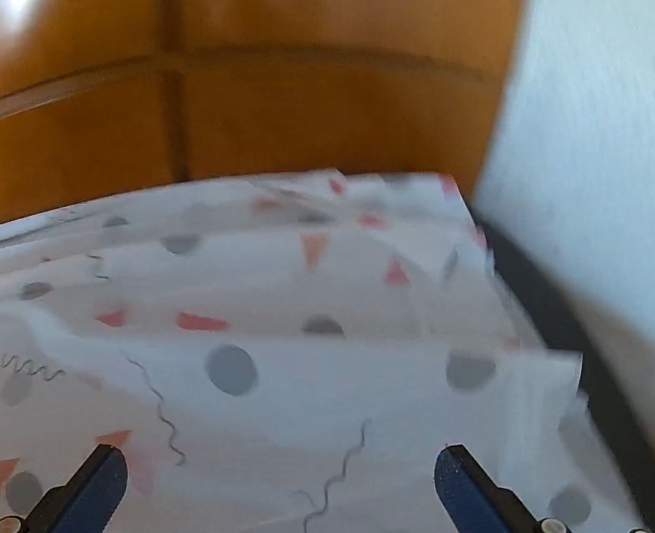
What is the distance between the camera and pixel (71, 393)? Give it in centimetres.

20.3 cm

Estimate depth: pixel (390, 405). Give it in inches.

7.9 in

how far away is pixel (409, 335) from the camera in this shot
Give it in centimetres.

28.3 cm

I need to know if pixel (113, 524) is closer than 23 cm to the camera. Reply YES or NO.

YES

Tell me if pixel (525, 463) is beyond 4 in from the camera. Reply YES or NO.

YES

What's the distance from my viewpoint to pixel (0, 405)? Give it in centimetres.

18.1 cm

